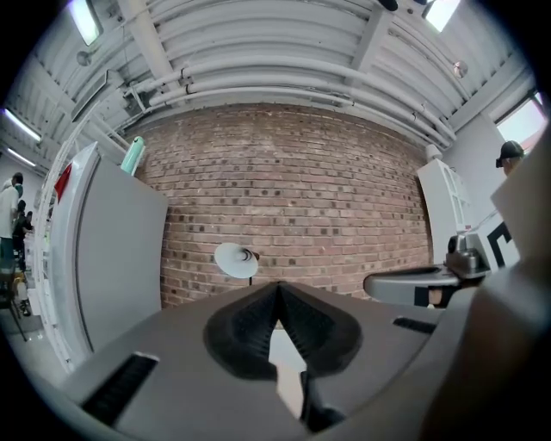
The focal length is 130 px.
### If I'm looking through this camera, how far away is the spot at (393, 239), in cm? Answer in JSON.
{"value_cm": 77.1}

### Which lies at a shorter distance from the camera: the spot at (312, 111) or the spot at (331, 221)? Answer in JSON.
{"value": "spot at (331, 221)"}

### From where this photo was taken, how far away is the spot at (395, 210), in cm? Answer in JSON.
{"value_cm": 82.5}

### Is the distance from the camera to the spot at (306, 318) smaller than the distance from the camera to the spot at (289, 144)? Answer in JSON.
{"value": true}

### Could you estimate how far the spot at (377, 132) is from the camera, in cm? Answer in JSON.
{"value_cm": 102.8}

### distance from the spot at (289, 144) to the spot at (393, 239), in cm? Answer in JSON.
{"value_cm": 105.9}

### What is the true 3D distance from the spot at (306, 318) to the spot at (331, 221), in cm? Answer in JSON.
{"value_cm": 77.8}

